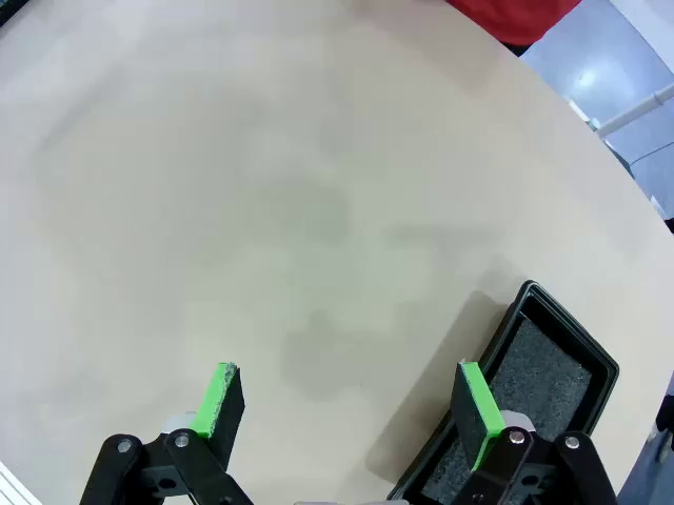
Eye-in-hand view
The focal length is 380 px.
Prompt: I need to know which of the spot at pixel x=591, y=55 and the spot at pixel x=130, y=309 is farther from the camera.
Response: spot at pixel x=591, y=55

Prompt: Compare the spot at pixel x=556, y=74 with the spot at pixel x=238, y=290: which one is closer to the camera?
Response: spot at pixel x=238, y=290

Prompt: What distance separates the spot at pixel x=606, y=399 from the camera, in centimetres? Just the number.
Response: 25.2

Prompt: In the actual world, the spot at pixel x=606, y=399 is how far from the spot at pixel x=556, y=74, in centimetres? Just the number.
Response: 140.9

Prompt: camera to the spot at pixel x=237, y=311 distance pls
Answer in centimetres. Just the number.
Response: 24.4

Prompt: How far off is the spot at pixel x=60, y=368 from whoever took this picture, in centimetres? Just the number.
Response: 21.4

